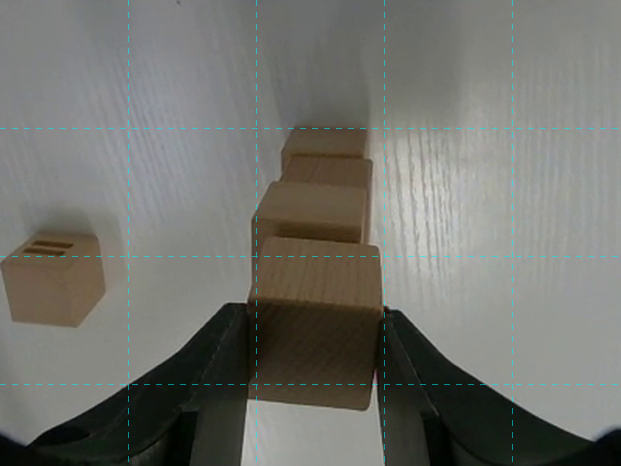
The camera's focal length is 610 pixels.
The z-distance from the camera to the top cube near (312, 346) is 5.5 inches.
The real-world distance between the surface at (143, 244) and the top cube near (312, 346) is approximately 6.1 inches.
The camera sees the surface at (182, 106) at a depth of 9.6 inches.
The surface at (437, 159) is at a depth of 9.5 inches.
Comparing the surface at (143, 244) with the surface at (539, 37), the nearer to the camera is the surface at (539, 37).
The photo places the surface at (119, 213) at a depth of 10.5 inches.
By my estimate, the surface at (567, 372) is 10.9 inches from the camera.
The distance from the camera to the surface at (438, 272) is 10.3 inches.
